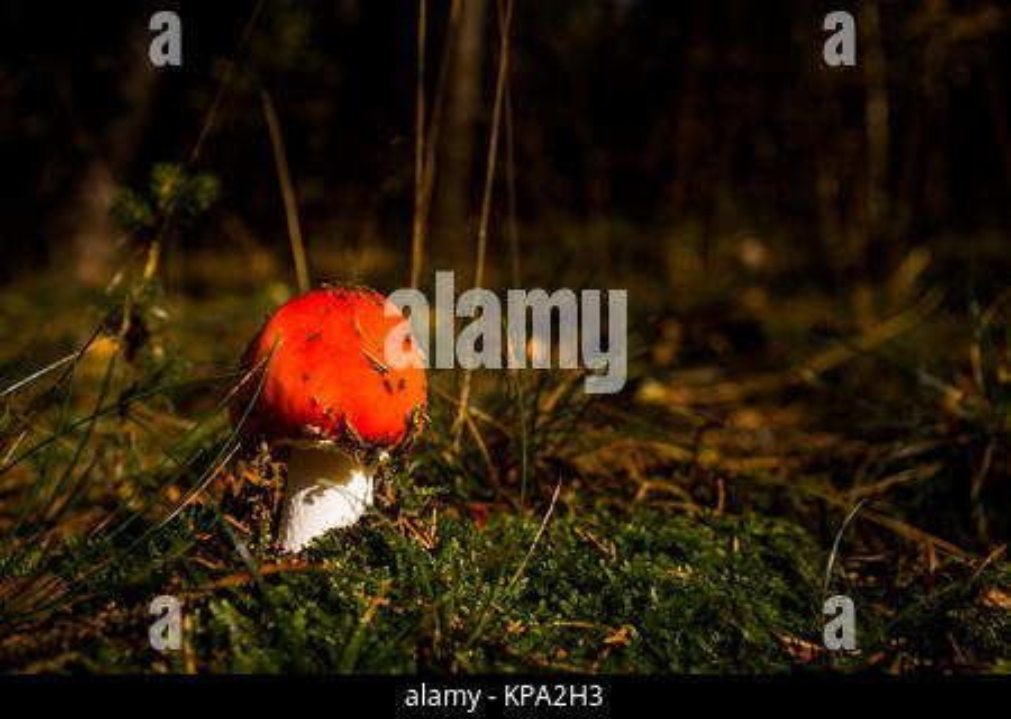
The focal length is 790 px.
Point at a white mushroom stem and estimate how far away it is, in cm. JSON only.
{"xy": [322, 495], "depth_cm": 27.3}
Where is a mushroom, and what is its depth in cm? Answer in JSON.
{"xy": [331, 403], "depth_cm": 25.0}
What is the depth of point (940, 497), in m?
0.356
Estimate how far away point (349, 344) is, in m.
0.256
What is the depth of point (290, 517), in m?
0.274
